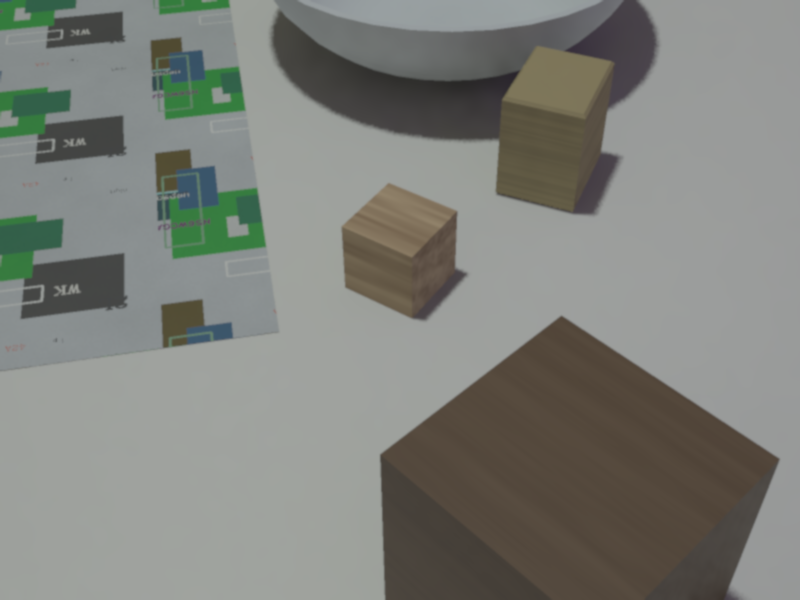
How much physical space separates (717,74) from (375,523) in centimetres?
24.9

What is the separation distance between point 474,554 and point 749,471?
58mm

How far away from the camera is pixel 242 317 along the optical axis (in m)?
0.33

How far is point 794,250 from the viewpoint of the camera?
0.35 m

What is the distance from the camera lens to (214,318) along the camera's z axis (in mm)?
325

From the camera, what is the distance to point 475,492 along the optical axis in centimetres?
20.9

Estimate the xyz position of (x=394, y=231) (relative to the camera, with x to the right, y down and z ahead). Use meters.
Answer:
(-0.002, -0.020, 0.316)

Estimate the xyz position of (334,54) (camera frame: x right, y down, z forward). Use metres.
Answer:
(-0.027, -0.101, 0.435)

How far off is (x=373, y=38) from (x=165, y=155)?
87 millimetres

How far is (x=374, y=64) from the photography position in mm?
390

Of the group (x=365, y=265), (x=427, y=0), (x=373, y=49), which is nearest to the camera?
(x=365, y=265)

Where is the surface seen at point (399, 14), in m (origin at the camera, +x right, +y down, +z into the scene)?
(0.000, -0.121, 0.450)

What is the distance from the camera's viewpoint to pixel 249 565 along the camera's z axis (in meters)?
0.26

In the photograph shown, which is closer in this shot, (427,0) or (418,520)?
(418,520)

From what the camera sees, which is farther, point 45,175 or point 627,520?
point 45,175

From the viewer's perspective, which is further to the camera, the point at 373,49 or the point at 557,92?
the point at 373,49

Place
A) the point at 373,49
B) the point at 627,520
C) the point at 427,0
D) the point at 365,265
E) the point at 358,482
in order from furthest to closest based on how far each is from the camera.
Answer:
the point at 427,0
the point at 373,49
the point at 365,265
the point at 358,482
the point at 627,520

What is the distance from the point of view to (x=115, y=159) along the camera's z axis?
1.260ft

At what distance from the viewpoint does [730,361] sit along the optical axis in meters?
0.31

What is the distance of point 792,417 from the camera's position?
0.971 feet

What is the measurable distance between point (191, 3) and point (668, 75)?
208 mm

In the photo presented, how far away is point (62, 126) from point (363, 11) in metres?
0.14

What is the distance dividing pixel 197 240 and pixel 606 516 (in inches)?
7.55
